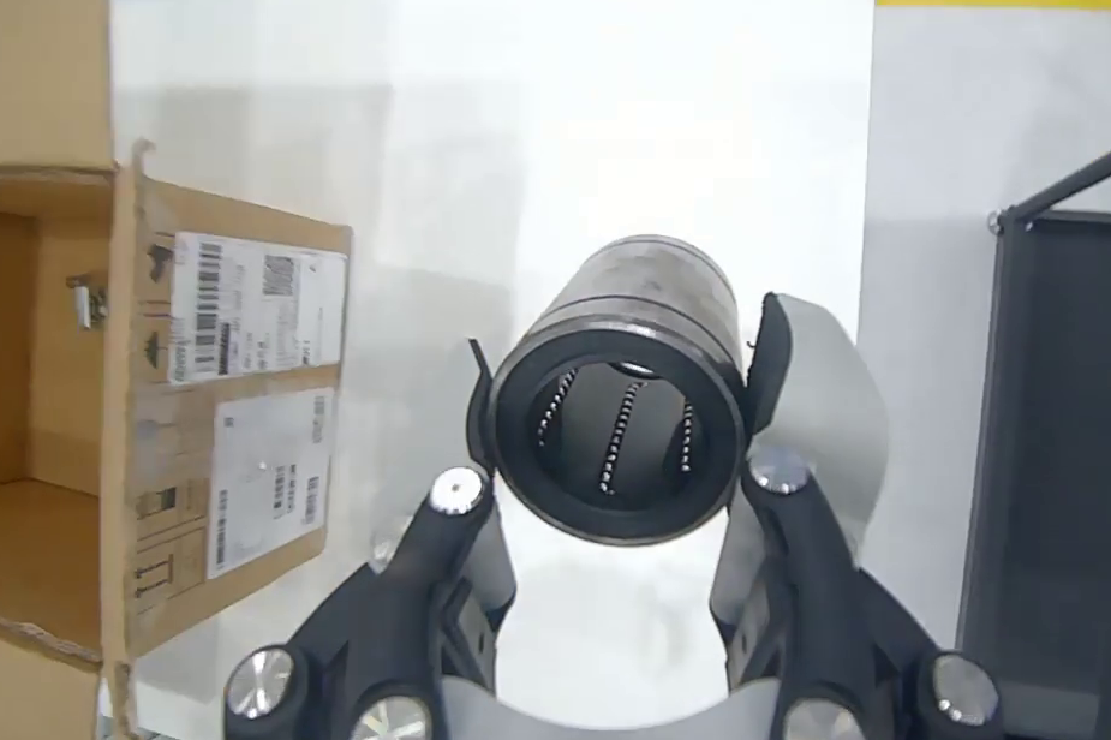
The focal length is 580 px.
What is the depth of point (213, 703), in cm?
42.8
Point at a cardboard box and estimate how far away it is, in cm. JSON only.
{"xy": [34, 574], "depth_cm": 32.0}
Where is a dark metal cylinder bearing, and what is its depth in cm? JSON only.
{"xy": [615, 407], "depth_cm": 12.1}
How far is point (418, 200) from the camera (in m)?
0.392
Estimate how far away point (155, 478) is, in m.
0.261
